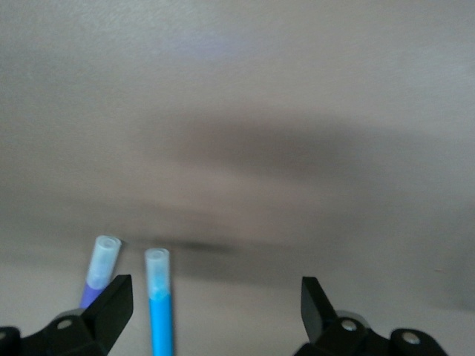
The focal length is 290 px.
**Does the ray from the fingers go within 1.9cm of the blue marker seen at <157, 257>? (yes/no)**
no

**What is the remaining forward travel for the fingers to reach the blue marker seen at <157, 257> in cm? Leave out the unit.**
3.7

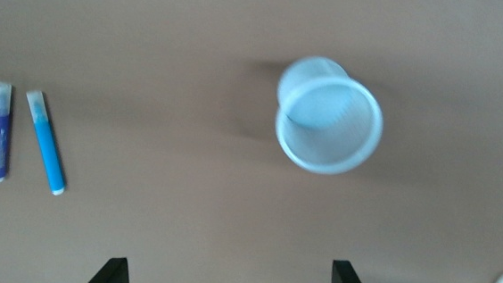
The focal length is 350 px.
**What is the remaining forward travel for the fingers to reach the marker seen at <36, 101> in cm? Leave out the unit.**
23.8

